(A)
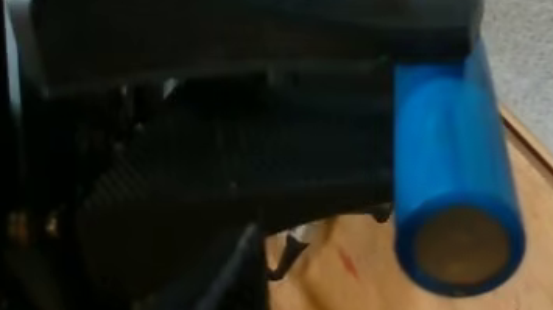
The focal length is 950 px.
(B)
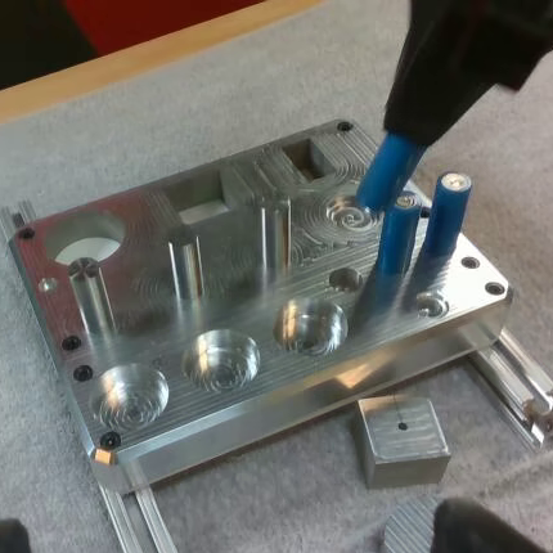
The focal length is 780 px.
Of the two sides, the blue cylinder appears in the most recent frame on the right.
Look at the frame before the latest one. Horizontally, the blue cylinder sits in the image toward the right.
